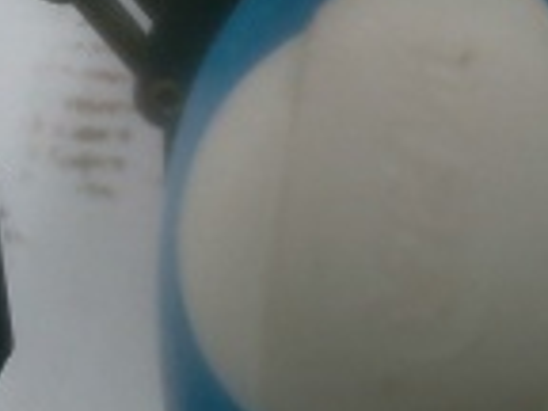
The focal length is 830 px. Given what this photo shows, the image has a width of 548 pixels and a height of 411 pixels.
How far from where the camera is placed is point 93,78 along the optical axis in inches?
12.72

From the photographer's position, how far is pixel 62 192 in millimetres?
320

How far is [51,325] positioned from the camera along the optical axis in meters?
0.314

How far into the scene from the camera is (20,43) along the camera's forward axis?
1.076ft

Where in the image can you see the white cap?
[420, 279]

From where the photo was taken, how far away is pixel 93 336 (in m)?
0.312

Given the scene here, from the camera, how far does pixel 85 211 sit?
0.318 meters

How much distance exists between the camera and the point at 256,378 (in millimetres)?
66

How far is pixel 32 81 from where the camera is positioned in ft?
1.069
